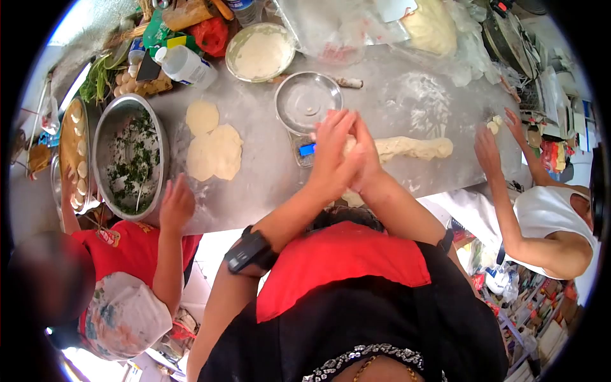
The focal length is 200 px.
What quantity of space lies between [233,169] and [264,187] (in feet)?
0.327

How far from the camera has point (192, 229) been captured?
550mm

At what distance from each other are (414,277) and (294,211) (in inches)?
7.15

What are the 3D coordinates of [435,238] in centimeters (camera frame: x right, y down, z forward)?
(21.1, 7.6, 26.7)

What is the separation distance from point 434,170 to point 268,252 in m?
0.564

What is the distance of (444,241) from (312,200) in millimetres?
236

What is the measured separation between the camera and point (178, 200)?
380 mm

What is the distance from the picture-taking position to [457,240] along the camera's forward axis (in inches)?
56.41

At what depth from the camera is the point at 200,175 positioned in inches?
19.59

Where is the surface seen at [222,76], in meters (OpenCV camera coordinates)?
(-0.240, -0.323, 0.437)

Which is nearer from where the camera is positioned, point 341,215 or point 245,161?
point 341,215

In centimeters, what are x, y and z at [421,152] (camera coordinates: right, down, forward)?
(32.7, -11.6, 49.1)

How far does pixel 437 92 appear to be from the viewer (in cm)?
47.5

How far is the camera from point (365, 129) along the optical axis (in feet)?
0.904

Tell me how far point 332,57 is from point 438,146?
0.397m

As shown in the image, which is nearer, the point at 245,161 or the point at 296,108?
the point at 296,108

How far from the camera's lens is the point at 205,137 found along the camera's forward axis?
479 mm

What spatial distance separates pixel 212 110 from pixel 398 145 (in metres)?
0.519

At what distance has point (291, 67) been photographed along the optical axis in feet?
1.428

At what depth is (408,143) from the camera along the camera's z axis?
481 millimetres

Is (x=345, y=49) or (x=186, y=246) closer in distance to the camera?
(x=345, y=49)
